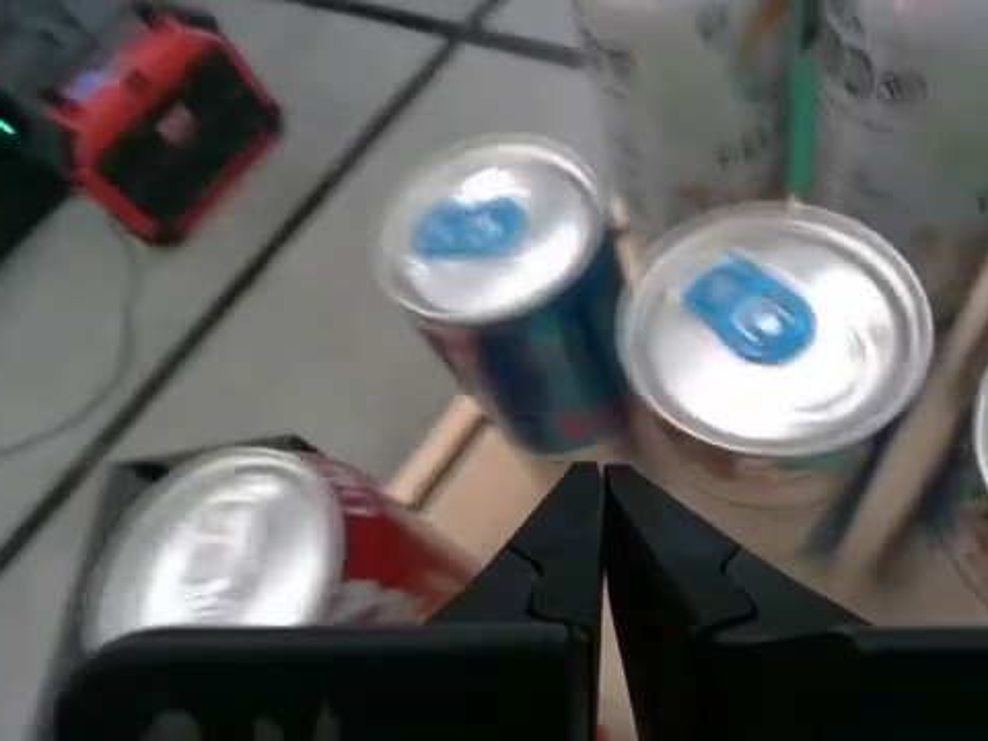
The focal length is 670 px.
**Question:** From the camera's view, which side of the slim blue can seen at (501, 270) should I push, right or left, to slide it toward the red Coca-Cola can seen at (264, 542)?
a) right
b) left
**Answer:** a

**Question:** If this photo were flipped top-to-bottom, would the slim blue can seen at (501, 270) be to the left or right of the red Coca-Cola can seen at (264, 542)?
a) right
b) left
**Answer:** a

